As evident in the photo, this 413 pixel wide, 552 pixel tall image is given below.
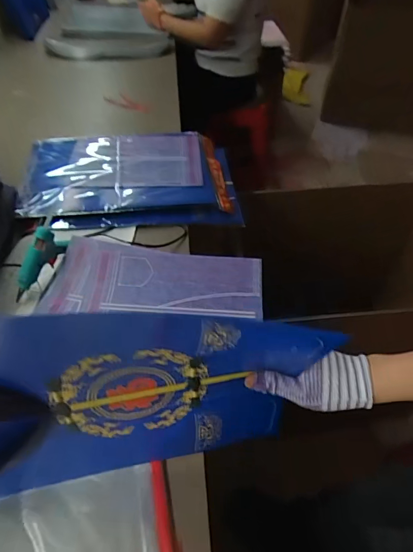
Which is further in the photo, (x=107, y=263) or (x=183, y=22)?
(x=183, y=22)

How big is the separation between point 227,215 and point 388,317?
0.375 meters

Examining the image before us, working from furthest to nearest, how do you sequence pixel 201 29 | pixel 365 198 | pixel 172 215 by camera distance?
1. pixel 201 29
2. pixel 365 198
3. pixel 172 215

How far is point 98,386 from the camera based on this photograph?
36.3 cm

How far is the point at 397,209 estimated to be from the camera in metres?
1.175

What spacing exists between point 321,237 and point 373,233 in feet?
0.536

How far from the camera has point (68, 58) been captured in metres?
1.584

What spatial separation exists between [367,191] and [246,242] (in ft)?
1.215

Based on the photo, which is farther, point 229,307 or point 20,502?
point 229,307

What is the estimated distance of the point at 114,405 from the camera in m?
0.389

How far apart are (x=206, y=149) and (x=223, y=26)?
1.072 m

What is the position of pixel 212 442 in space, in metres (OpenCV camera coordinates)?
(0.007, 0.199, 0.475)

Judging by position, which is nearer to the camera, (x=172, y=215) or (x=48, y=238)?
(x=48, y=238)

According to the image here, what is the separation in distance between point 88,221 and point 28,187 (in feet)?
0.525

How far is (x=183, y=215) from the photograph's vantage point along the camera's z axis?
0.806 m

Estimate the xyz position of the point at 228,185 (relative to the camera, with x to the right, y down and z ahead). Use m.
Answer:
(0.050, -0.207, 0.909)

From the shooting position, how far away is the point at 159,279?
65.7 centimetres

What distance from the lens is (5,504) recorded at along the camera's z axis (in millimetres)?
438

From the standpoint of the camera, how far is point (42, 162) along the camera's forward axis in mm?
961

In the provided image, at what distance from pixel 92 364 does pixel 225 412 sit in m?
0.175

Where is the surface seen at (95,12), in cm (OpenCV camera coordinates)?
(-57.8, -136.6, 206.9)

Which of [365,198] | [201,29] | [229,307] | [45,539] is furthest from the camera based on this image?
[201,29]

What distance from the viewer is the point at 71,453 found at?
1.662 ft
